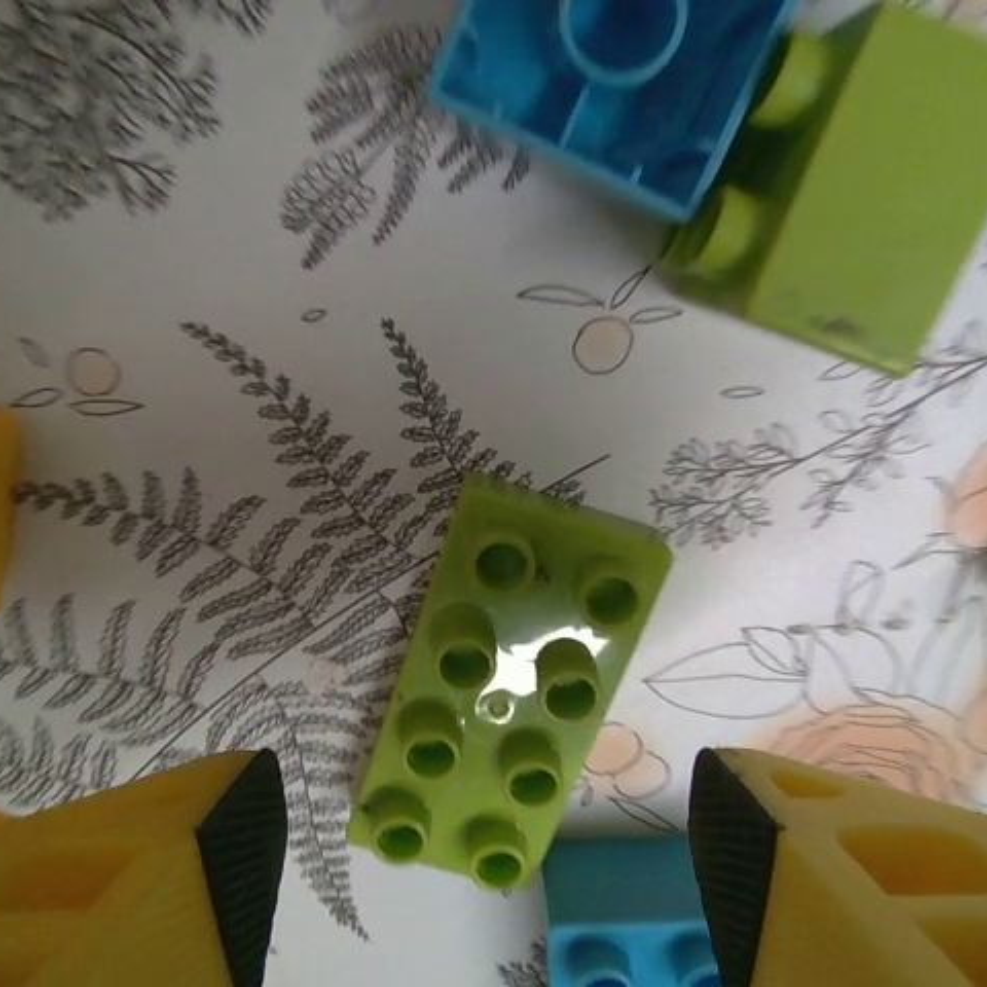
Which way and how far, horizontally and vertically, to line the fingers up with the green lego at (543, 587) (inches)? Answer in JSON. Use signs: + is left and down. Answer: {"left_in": -0.3, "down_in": -0.4}
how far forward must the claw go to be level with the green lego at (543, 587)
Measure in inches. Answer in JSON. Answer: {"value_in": 1.0}
